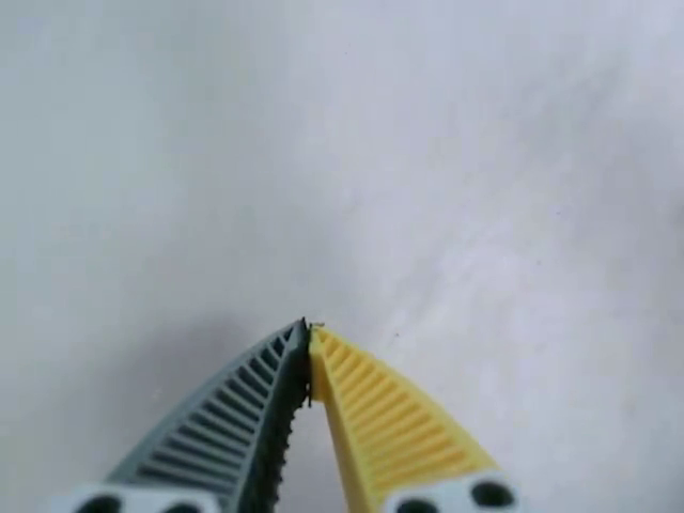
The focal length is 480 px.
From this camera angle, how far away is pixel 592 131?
159mm

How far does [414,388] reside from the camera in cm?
10.4

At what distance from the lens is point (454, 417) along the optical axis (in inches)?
5.66

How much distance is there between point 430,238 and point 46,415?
135 mm

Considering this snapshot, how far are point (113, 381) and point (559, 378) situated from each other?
138 millimetres

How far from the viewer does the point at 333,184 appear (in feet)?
0.536

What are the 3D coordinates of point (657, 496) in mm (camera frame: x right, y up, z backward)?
(88, -66, -135)

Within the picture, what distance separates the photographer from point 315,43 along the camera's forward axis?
0.576ft

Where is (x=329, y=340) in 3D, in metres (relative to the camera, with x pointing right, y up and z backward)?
(-0.004, -0.020, -0.122)

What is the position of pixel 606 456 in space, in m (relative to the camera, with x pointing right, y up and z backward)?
(0.075, -0.056, -0.138)

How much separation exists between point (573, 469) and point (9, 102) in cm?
22.8

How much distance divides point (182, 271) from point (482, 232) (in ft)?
0.326

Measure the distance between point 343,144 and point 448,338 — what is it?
0.074m

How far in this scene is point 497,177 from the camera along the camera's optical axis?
0.159 meters

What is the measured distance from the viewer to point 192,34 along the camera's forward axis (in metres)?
0.179

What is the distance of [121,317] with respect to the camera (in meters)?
0.159

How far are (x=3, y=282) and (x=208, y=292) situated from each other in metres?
0.072

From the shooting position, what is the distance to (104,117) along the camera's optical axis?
0.175 meters
